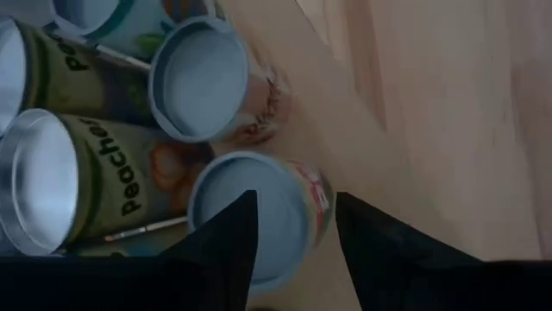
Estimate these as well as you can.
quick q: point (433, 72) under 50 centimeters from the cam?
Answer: yes
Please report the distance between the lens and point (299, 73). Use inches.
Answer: about 7.2 inches
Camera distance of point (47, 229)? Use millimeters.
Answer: about 121 millimeters
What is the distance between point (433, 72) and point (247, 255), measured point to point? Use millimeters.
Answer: about 282 millimeters
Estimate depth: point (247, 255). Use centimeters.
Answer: about 8.0 centimeters
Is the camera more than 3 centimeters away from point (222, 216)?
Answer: yes
